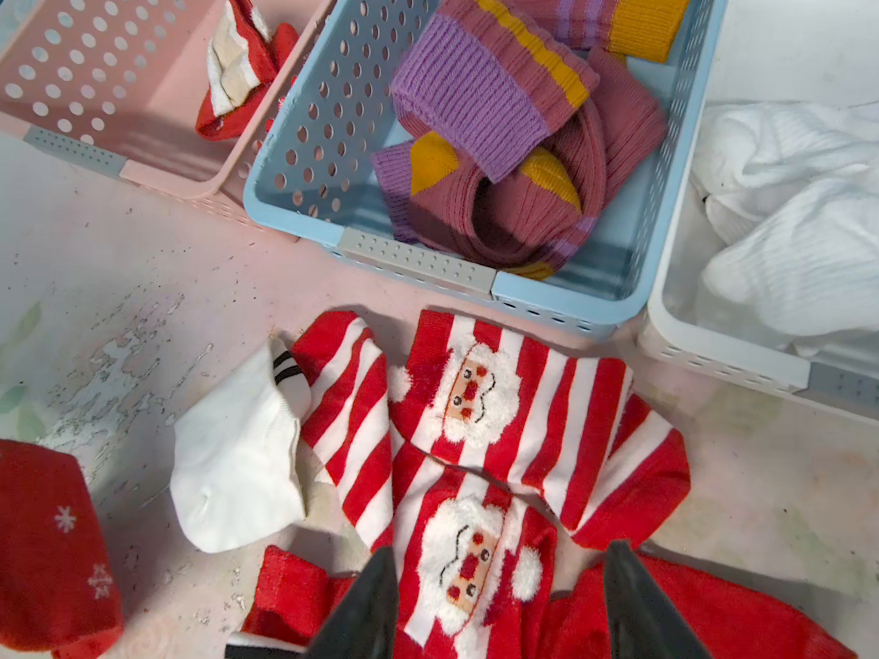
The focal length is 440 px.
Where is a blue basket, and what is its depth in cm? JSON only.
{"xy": [314, 195], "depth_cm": 27.2}
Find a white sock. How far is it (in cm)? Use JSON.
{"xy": [237, 496], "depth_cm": 24.9}
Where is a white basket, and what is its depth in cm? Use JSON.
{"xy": [873, 10], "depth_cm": 30.1}
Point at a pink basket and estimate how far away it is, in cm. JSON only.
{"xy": [95, 85], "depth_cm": 33.0}
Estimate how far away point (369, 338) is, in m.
0.259
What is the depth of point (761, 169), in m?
0.233
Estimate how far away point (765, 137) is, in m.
0.236
